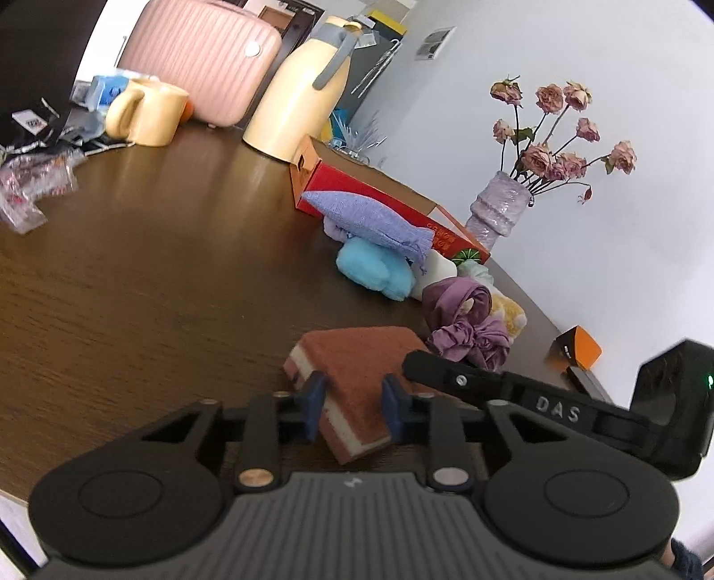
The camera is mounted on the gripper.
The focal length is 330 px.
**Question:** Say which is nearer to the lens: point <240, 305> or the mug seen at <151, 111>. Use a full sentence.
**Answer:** Looking at point <240, 305> and the mug seen at <151, 111>, what sits nearer the lens is point <240, 305>.

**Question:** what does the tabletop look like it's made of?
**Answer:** dark brown wood

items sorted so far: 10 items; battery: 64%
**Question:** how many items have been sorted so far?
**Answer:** 10 items

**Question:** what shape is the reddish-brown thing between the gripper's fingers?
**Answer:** a rectangular block

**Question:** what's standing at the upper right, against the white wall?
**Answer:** it's a vase of dried-looking pink flowers.

